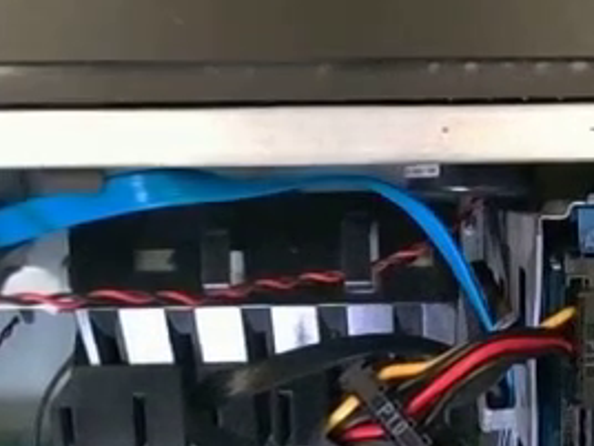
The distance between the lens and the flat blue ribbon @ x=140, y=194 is 18.1 centimeters.
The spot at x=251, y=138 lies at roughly 17.1 centimeters from the camera.
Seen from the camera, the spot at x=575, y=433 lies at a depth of 18.2 centimeters.
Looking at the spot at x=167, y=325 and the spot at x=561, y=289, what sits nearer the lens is the spot at x=561, y=289.
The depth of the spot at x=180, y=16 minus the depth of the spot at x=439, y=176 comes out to -2.6 centimeters.
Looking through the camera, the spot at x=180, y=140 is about 17.3 centimeters away.
